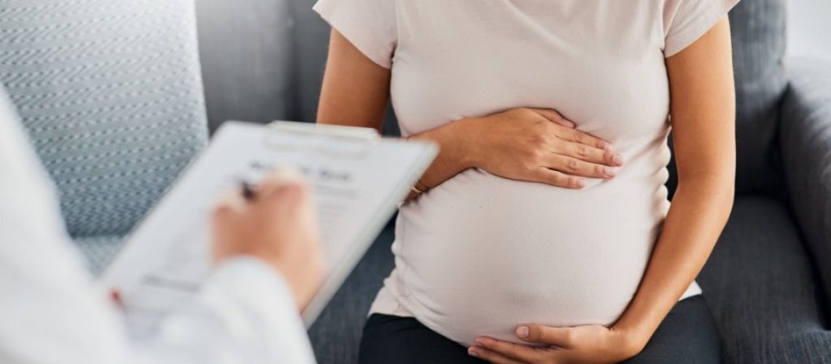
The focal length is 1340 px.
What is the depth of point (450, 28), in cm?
182.7
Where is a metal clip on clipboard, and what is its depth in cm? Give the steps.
Pixel: (321, 138)
Endpoints: (265, 133), (379, 141)
Span in the image = √((379 - 265)² + (141 - 133)²) = 114 px
Real span ≈ 11.9 cm
Distance = focal length × real span / span in the image = 1340 × 11.9 / 114 = 139.9 cm
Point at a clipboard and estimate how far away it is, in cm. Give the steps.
Pixel: (246, 156)
Endpoints: (99, 280), (428, 143)
Span in the image = √((428 - 99)² + (280 - 143)²) = 356 px
Real span ≈ 36.1 cm
Distance = focal length × real span / span in the image = 1340 × 36.1 / 356 = 135.9 cm
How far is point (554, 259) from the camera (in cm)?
176.8
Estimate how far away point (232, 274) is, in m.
1.246
